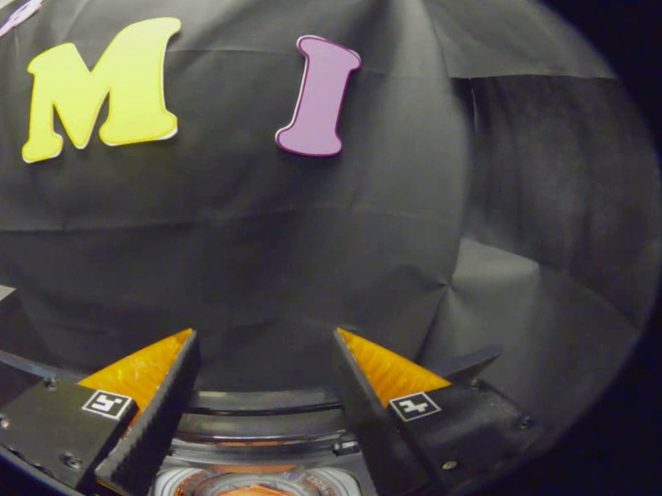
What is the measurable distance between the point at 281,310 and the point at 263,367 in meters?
0.247

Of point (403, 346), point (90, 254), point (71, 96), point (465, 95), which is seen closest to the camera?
point (71, 96)

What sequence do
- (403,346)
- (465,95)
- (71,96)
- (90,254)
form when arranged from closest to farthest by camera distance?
(71,96), (90,254), (465,95), (403,346)

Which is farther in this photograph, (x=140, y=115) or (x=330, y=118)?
(x=330, y=118)

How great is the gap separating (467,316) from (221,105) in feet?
2.452

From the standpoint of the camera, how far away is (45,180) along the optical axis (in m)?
0.271

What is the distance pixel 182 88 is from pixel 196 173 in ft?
0.597

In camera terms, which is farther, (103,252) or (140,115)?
(103,252)

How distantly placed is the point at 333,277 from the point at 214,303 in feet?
0.905

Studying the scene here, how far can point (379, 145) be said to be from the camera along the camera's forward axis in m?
0.510

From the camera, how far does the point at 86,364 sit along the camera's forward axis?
1.657 ft

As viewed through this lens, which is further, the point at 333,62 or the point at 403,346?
the point at 403,346

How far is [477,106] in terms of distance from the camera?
49.3cm

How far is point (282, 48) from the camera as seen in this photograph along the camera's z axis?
34.8cm

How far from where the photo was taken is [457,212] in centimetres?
59.3

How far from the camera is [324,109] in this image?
1.437 ft

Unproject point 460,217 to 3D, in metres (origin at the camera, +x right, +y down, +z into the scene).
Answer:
(0.323, -0.077, 0.599)

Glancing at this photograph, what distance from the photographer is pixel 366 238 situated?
577 millimetres

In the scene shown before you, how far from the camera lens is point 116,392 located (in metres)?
0.060

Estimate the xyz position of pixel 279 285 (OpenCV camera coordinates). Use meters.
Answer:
(-0.111, 0.097, 0.586)

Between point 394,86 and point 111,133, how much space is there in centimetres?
57.1

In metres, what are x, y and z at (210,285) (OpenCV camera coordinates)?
(-0.252, 0.096, 0.526)

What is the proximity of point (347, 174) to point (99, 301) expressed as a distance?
2.138 ft
